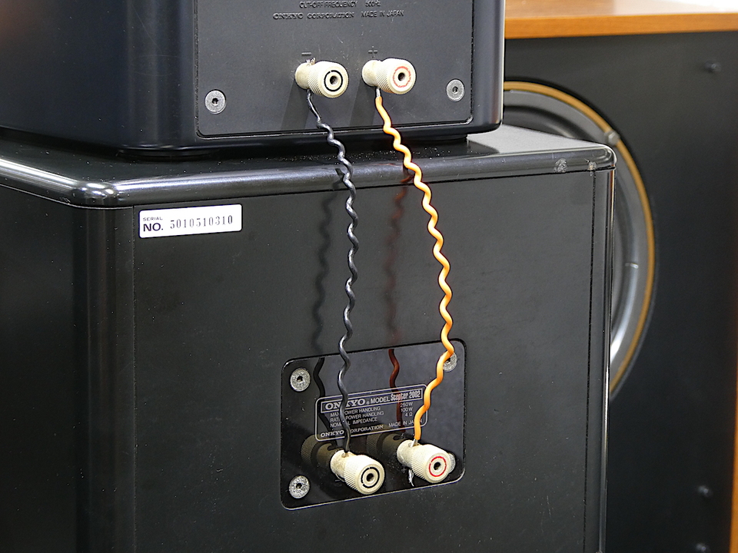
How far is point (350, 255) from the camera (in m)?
1.010
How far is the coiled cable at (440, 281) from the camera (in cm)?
104.0
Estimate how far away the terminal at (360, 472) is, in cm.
101.7
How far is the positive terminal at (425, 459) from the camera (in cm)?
104.1
